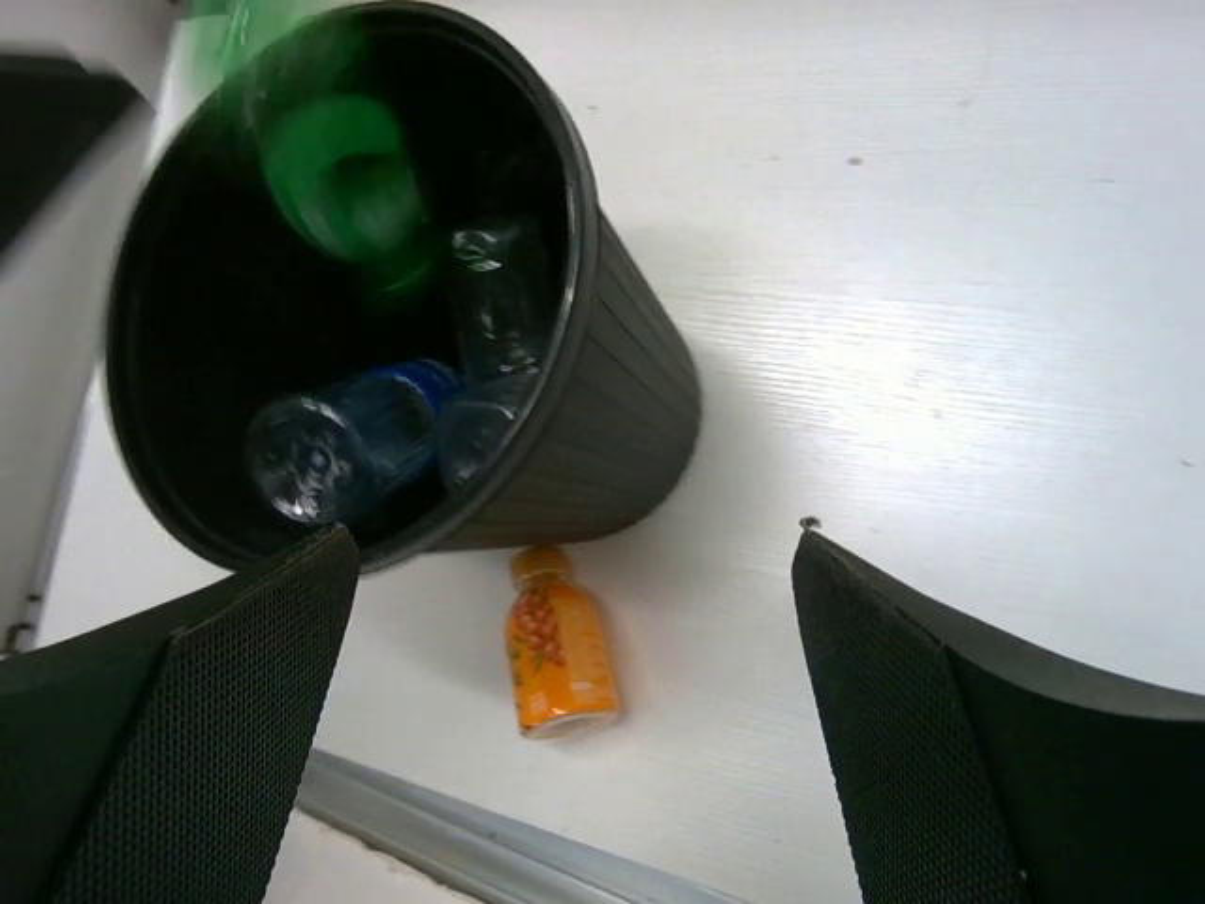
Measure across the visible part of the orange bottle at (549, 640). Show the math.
True size ~ 6.7 cm
Edge pixels: (506, 647), (608, 631)
Apparent size = sqrt((608 - 506)**2 + (647 - 631)**2) = 103 px
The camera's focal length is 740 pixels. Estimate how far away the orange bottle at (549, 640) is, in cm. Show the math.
Distance from the camera = focal length * true size / apparent size = 740 * 6.7 / 103 = 48.1 cm
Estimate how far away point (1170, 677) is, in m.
0.39
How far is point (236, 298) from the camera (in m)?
0.38
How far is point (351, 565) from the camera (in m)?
0.15
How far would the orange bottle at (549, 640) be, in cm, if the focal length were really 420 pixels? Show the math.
Distance from the camera = focal length * true size / apparent size = 420 * 6.7 / 103 = 27.3 cm
